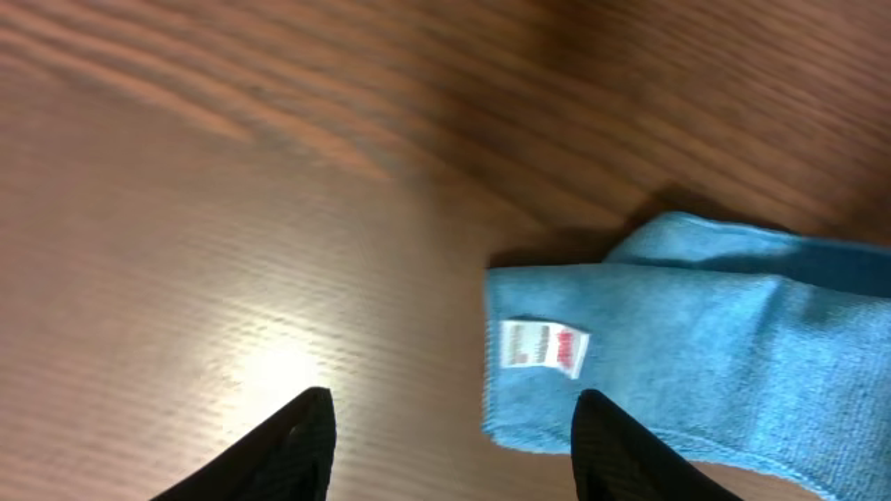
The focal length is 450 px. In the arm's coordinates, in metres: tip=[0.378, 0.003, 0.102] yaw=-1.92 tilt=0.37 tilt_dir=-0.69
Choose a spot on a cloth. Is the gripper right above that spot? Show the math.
Cloth: at (741, 356)
Going straight down, the gripper lands at: (415, 296)
Error right in the image ≈ 0.150 m
Error up in the image ≈ -0.025 m
Image right, in the arm's axes = (cos(yaw), sin(yaw)) = (cos(-1.92), sin(-1.92)) = (-0.342, -0.940)
Image up, in the arm's axes = (-sin(yaw), cos(yaw)) = (0.940, -0.342)
Move = error right × image right + error up × image up = 0.150 × (-0.342, -0.940) + (-0.025) × (0.940, -0.342) = (-0.075, -0.132) m
New position = tip + move = (0.378, 0.003) + (-0.075, -0.132) = (0.303, -0.129) m
Length of the move = √((-0.075)² + (-0.132)²) = 0.152 m
Lined up (within 0.02 m)? 0.152 ≥ 0.02, so no
